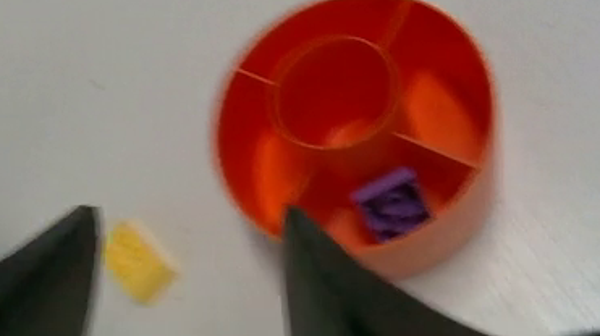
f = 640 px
(1) A tray lid slides in from the camera's right side. Which is hidden last: the purple lego at column 390, row 204 or the yellow brick at column 139, row 265?
Solution: the yellow brick
(2) From the camera's view, which side of the purple lego at column 390, row 204 faces away from the yellow brick at column 139, row 265, right or left, so a sideways reach there won't hit the yellow brick at column 139, row 265?
Solution: right
